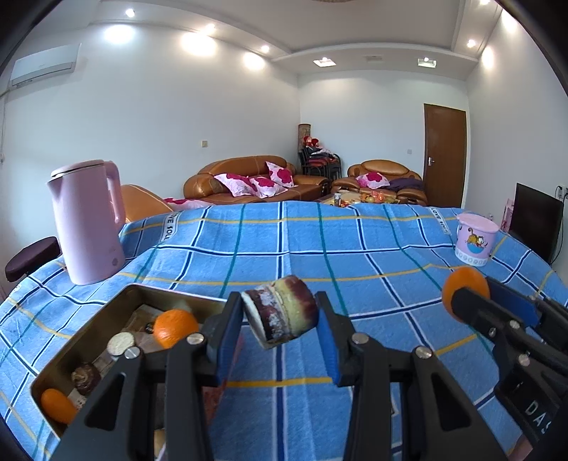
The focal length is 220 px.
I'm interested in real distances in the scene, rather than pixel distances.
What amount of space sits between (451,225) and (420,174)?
12.642 feet

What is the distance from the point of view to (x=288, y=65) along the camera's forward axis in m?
3.249

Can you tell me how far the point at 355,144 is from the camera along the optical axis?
12.326ft

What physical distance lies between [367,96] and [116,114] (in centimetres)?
416.0

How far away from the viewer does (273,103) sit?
3363 mm

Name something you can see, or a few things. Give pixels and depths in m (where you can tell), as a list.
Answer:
- blue checked tablecloth (355,255): 0.364 m
- pink tub (475,239)

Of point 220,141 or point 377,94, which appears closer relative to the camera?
point 220,141

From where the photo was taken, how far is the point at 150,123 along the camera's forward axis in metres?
1.814

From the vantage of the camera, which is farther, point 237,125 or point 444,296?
point 237,125

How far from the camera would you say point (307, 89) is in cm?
381.0

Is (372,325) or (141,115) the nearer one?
(372,325)

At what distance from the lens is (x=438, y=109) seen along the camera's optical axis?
2.622 meters

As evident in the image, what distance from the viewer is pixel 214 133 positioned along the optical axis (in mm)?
2582

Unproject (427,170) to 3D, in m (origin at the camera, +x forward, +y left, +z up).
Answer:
(3.185, -2.804, 1.360)

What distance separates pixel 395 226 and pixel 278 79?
13.975ft

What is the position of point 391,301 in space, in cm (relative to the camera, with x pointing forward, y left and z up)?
(24.8, -14.8, -7.6)

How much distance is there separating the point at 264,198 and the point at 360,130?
275.3 cm

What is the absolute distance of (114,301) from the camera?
7.53 inches
